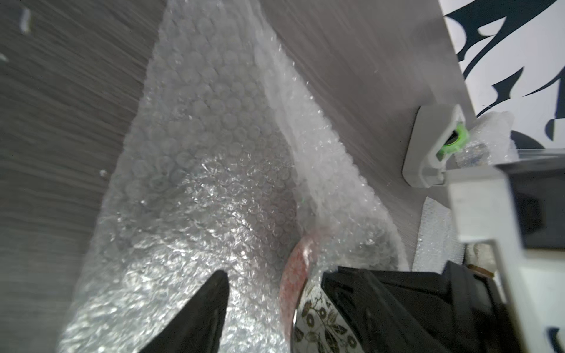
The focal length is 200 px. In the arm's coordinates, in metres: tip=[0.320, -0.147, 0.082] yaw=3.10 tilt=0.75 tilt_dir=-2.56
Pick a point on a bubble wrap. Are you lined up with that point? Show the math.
Bubble wrap: pixel (232, 146)
Going straight down, the gripper lands at: (234, 240)
Offset right in the picture ≈ -0.002 m
Offset up in the picture ≈ 0.064 m
Picture right, in the arm's axes = (cos(yaw), sin(yaw)) = (cos(3.10), sin(3.10)) = (-0.999, 0.042)
Picture up, in the arm's axes = (-sin(yaw), cos(yaw)) = (-0.042, -0.999)
Move = offset right × picture right + offset up × picture up = -0.002 × (-0.999, 0.042) + 0.064 × (-0.042, -0.999) = (-0.001, -0.064) m
New position = tip + move = (0.320, -0.147) + (-0.001, -0.064) = (0.319, -0.211) m
Distance to move = √((-0.001)² + (-0.064)²) = 0.064 m
Lined up (within 0.02 m)? 0.064 ≥ 0.02, so no
